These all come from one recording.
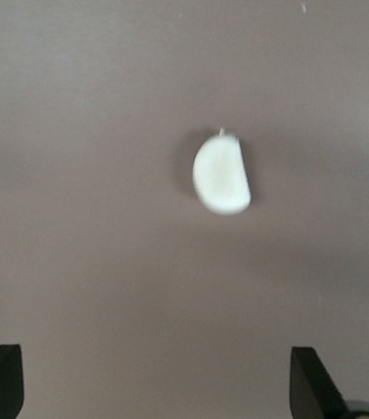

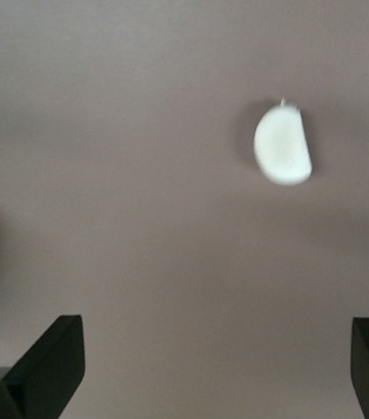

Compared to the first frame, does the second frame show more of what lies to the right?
No
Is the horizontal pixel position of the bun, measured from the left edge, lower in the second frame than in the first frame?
No
